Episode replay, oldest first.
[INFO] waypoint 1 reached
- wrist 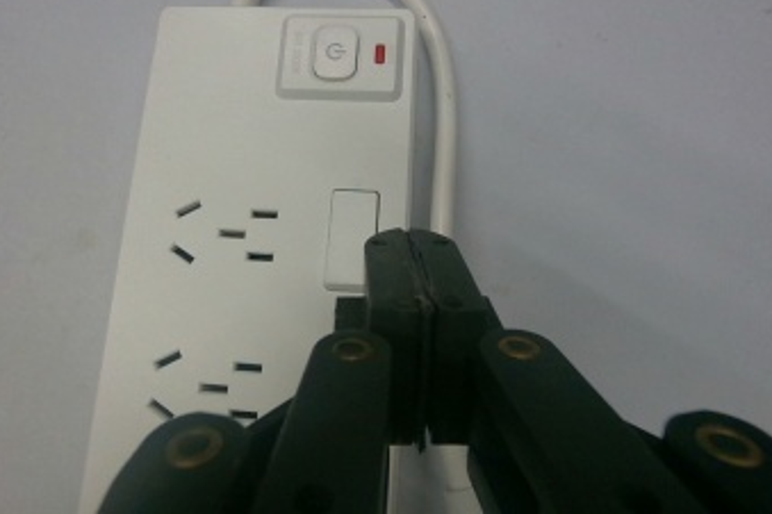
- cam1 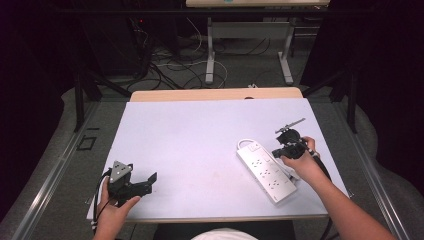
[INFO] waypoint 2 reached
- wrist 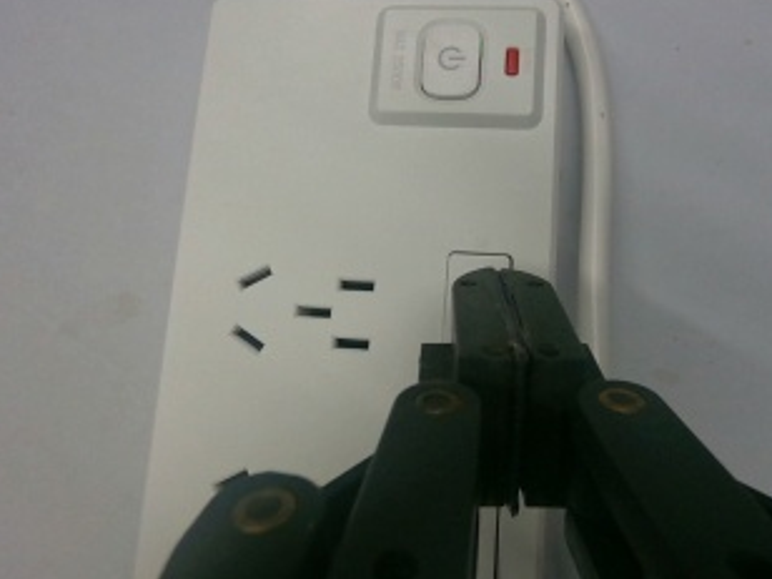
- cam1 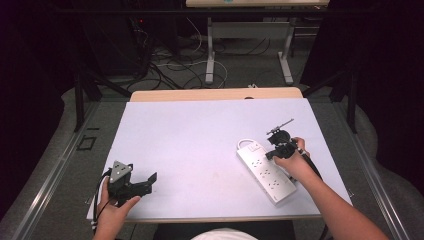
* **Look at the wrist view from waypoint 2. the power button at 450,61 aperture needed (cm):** 1.4
